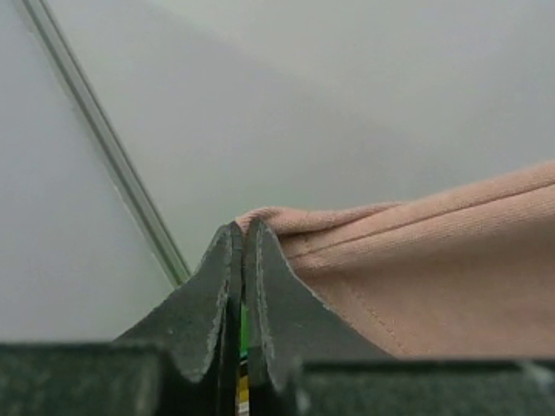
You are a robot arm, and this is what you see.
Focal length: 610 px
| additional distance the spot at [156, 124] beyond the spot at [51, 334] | 24.6 cm. |
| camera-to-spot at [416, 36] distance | 82.5 cm. |
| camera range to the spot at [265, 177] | 91.1 cm. |
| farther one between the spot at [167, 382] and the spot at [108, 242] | The spot at [108, 242]. |
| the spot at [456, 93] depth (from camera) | 85.4 cm. |
